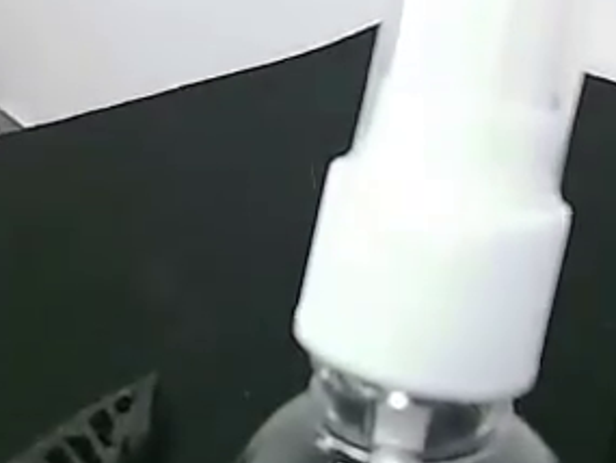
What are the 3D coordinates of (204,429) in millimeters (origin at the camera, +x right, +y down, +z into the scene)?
(-26, 49, 244)

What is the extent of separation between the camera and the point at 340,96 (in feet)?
1.335

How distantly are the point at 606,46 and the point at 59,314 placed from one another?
0.289 m

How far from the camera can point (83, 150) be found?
37.5cm

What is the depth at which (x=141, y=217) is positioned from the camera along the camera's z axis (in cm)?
33.3

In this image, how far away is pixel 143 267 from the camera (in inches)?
12.09

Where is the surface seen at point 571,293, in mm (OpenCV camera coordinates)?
(76, 18, 287)

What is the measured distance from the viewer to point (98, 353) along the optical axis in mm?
272

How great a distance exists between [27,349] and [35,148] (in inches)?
4.93

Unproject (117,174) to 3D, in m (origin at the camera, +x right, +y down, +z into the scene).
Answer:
(-0.070, -0.021, 0.358)

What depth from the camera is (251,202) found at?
33.8cm

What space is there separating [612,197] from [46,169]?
20.1cm

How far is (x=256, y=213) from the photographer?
33.3cm

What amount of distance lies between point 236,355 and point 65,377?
47mm

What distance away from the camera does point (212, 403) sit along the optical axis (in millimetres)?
253

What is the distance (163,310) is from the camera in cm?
28.8
